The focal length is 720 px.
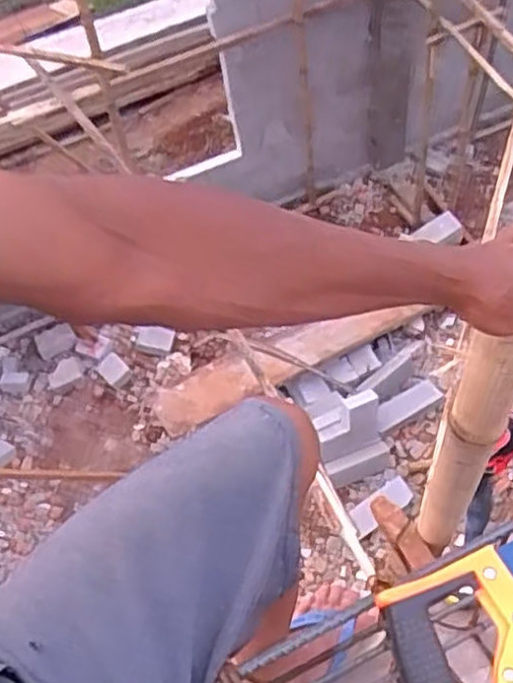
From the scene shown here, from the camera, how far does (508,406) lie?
2.262 feet

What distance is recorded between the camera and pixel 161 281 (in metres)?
0.376

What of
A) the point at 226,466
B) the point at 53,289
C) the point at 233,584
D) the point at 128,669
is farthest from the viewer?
the point at 226,466

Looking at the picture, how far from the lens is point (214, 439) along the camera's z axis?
2.039 feet

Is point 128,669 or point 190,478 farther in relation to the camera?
point 190,478

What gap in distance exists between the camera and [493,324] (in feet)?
1.690

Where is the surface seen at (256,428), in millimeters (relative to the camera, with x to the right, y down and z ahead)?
(1, 78, 637)

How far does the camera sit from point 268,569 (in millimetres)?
578

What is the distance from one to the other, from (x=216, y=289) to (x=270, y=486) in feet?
0.831

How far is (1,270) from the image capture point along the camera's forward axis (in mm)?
329

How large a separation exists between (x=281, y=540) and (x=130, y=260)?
0.319 metres

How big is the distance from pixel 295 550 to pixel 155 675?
189 mm

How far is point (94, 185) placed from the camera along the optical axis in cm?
36.9

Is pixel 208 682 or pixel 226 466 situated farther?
pixel 226 466

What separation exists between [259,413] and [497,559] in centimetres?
24.7

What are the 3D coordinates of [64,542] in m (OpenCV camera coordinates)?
(-0.141, 0.151, 0.539)

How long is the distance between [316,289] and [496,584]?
26.8cm

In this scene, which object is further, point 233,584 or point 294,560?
point 294,560

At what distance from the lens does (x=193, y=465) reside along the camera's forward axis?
0.595 m

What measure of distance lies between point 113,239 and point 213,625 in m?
0.296

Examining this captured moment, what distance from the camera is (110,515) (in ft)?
1.811

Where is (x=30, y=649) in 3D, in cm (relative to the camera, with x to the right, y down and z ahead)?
(-14.9, 20.5, 47.3)

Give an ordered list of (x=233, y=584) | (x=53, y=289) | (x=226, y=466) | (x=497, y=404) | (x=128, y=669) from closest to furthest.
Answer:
(x=53, y=289), (x=128, y=669), (x=233, y=584), (x=226, y=466), (x=497, y=404)
